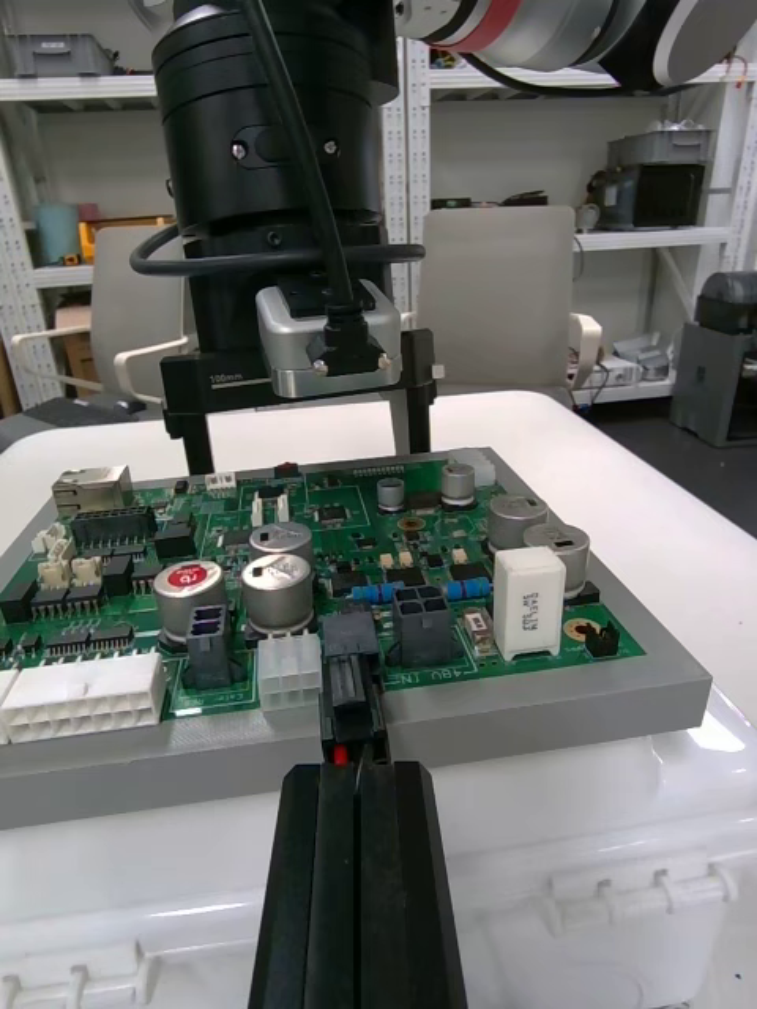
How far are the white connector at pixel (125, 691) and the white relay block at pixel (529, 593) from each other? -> Around 92 millimeters.
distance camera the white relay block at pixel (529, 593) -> Around 142 millimeters.
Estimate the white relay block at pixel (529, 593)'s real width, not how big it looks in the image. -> Around 16 millimeters.
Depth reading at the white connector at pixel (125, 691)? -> Around 132 millimeters.
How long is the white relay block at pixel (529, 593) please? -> Around 25 millimeters.
